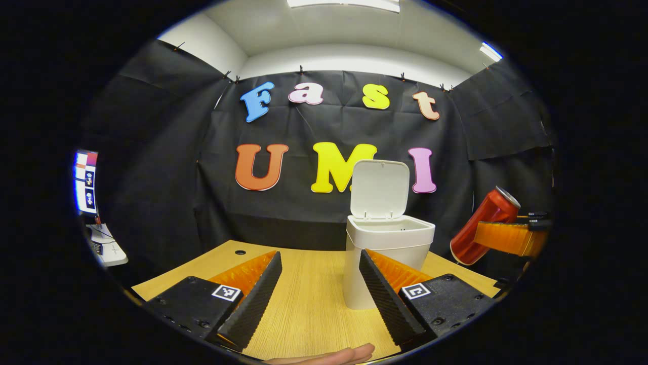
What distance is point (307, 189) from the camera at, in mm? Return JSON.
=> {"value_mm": 807}
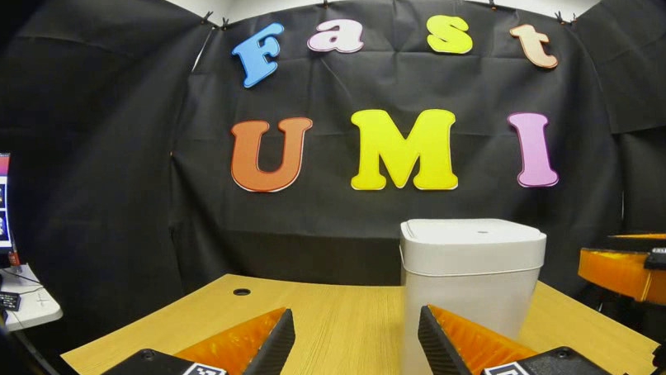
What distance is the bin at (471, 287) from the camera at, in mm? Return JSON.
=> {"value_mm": 248}
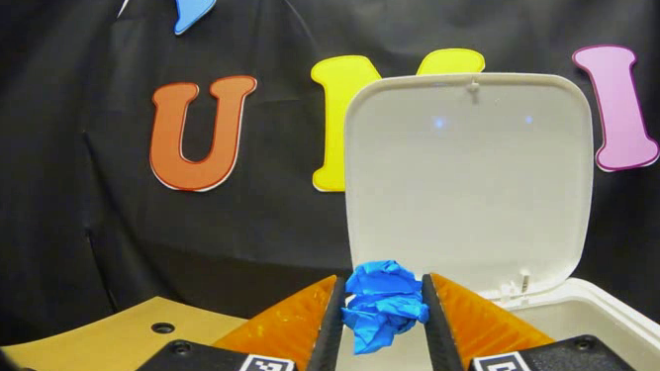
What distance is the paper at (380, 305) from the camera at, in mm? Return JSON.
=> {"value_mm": 119}
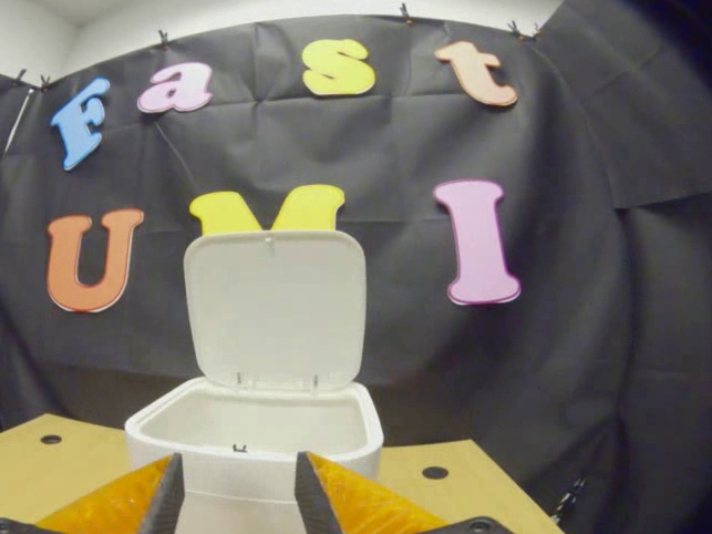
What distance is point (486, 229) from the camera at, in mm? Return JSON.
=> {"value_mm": 745}
